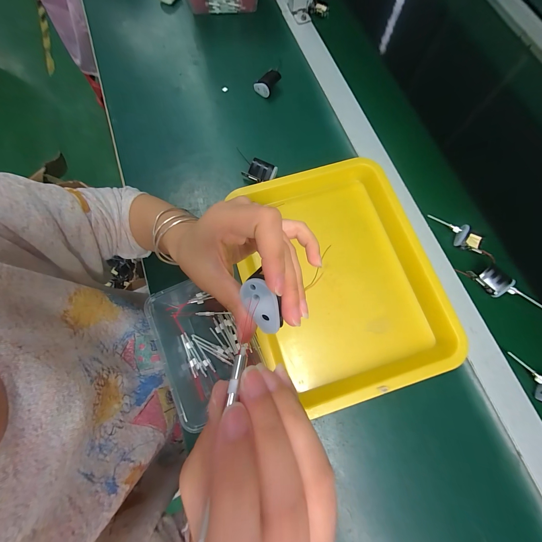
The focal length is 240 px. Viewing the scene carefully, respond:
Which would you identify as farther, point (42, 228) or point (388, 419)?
point (388, 419)

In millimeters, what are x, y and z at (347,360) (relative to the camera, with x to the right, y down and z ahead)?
(104, 122, 322)

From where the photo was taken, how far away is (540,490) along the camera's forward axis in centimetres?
28.6

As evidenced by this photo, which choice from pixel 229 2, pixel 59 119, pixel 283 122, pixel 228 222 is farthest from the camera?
pixel 59 119

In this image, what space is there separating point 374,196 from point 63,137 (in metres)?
1.749

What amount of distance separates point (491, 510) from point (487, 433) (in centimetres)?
8.4

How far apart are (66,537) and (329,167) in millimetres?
466

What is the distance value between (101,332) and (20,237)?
0.380 feet

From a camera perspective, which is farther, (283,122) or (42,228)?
(283,122)

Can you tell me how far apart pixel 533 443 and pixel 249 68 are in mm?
729

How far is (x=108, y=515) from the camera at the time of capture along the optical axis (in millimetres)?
182

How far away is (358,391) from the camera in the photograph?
0.292 meters

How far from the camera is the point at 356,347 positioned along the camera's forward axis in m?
0.331

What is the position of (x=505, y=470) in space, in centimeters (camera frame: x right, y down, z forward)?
(29.1, 24.8, 29.5)

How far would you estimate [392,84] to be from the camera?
56.9 centimetres

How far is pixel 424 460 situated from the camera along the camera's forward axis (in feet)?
1.021

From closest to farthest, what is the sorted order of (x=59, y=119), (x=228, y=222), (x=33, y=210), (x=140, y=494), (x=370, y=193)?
(x=228, y=222) → (x=33, y=210) → (x=140, y=494) → (x=370, y=193) → (x=59, y=119)

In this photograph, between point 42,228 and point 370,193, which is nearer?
point 42,228

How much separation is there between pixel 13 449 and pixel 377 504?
1.221 feet

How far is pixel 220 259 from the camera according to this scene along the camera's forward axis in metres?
0.151

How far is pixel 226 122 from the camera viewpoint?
437 mm

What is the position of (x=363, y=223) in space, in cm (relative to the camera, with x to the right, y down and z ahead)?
(15.1, -7.7, 38.5)

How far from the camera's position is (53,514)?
0.163 metres
